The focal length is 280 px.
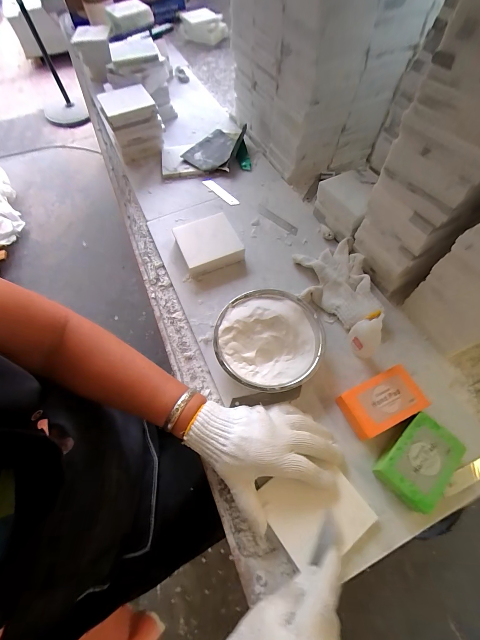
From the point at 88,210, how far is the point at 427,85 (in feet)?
6.153

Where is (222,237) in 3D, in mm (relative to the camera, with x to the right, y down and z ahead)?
(-31, -143, 489)

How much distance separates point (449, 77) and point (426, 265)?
23.0cm

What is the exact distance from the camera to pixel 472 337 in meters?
0.348

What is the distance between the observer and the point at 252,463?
0.990 ft

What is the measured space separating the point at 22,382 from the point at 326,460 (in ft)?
1.047

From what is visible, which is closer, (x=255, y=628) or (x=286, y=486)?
(x=255, y=628)

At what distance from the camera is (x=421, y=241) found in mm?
355

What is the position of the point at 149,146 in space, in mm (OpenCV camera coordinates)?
(-206, -395, 635)

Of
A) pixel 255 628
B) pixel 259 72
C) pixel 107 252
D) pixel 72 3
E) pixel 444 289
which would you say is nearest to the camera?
pixel 255 628

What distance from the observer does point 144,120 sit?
589mm

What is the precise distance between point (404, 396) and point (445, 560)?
0.975 metres

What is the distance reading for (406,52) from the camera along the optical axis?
0.478m

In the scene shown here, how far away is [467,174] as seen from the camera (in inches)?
10.99

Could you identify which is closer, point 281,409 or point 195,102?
point 281,409

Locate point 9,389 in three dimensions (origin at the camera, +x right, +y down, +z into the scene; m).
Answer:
(-0.178, 0.054, 0.216)

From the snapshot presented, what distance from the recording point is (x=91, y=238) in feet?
5.447

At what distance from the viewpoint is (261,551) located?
1.034ft

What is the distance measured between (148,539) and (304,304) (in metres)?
0.387

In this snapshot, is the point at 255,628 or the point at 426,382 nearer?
the point at 255,628

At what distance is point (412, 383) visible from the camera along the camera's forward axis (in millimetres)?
356

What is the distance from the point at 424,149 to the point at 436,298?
190mm

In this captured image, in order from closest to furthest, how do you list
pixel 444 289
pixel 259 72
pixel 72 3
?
pixel 444 289, pixel 259 72, pixel 72 3
